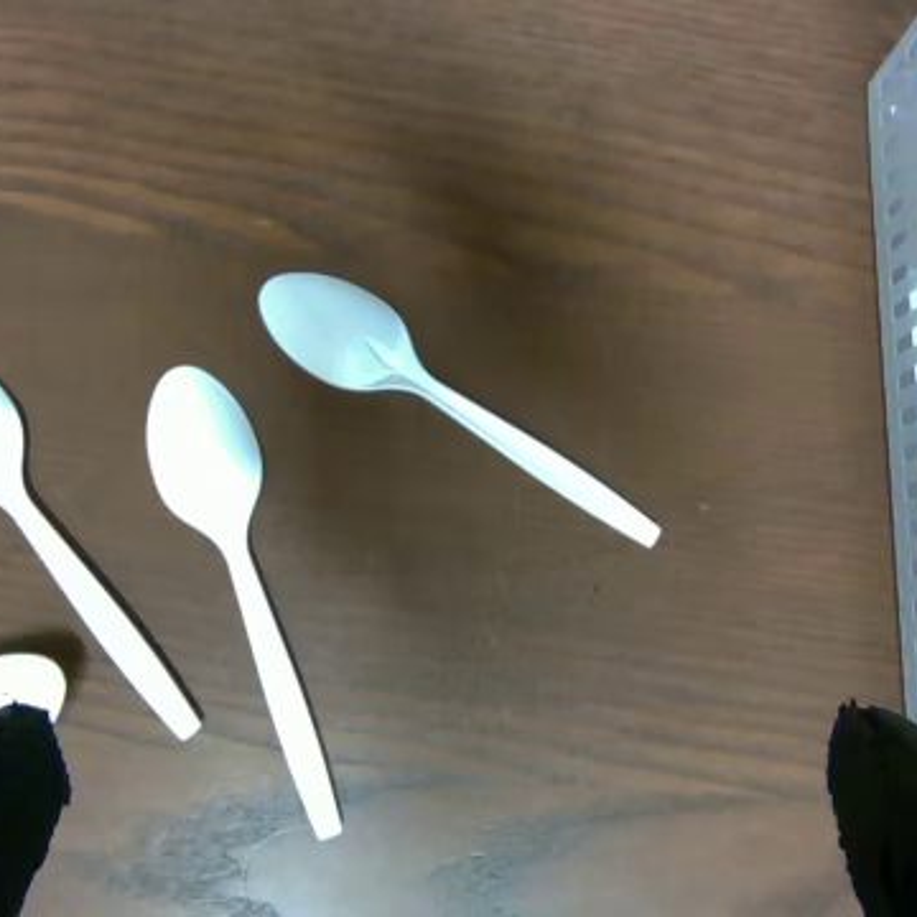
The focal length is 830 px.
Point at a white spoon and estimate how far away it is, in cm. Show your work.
Position in the image: (202, 434)
Edge pixels: (178, 366), (308, 819)
Size in the image = sqrt((308 - 178)^2 + (819 - 366)^2) = 471 px
Actual size ≈ 16.2 cm
Distance = focal length * actual size / size in the image = 830 * 16.2 / 471 = 28.5 cm
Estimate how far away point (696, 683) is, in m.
0.29
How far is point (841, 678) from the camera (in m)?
0.29
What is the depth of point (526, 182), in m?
0.32
